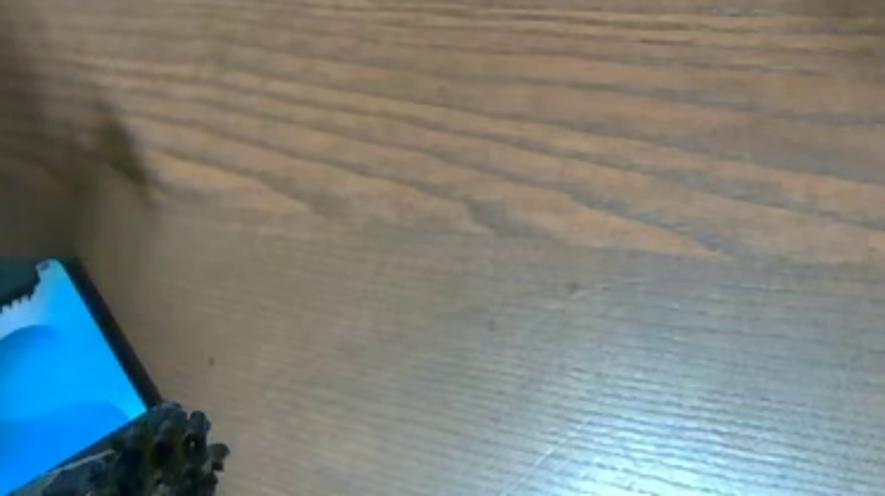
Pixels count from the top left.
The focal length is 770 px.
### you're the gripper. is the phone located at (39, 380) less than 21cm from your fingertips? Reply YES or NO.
NO

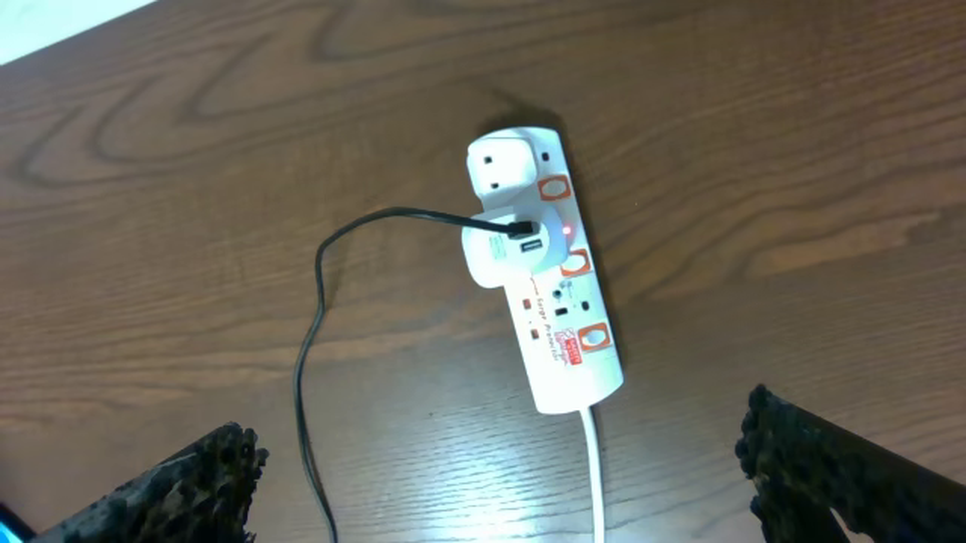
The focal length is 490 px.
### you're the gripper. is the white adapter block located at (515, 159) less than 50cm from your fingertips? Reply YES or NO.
YES

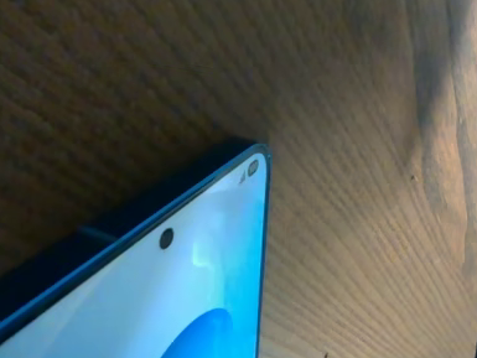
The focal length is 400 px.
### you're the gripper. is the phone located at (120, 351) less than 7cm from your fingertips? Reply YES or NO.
YES

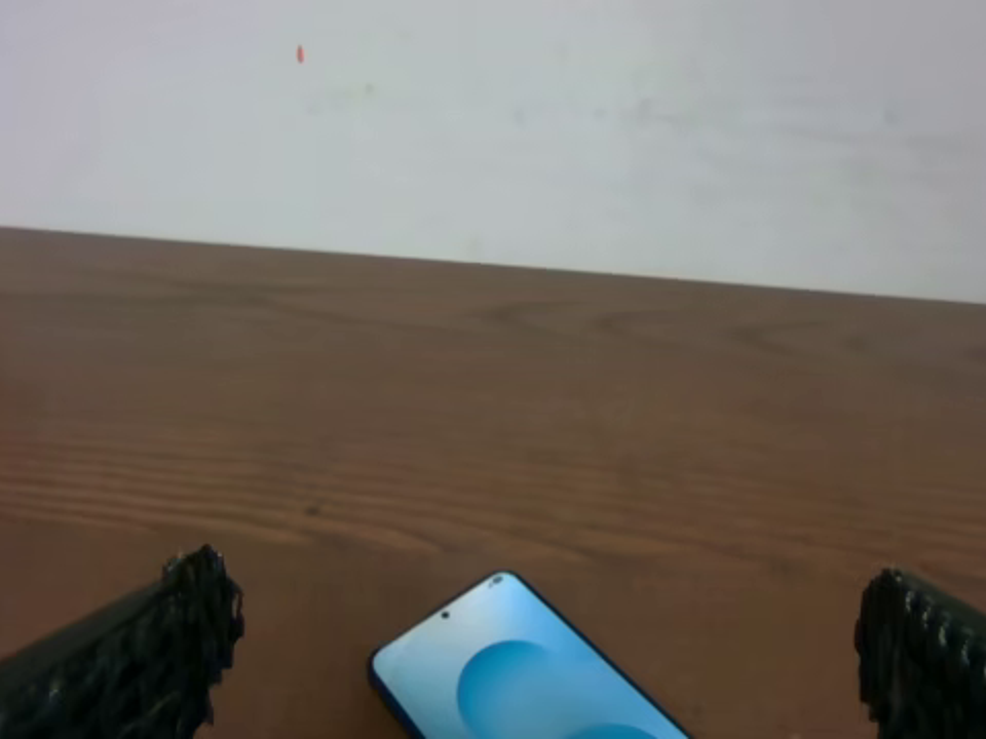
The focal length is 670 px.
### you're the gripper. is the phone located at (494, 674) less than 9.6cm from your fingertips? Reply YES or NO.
NO

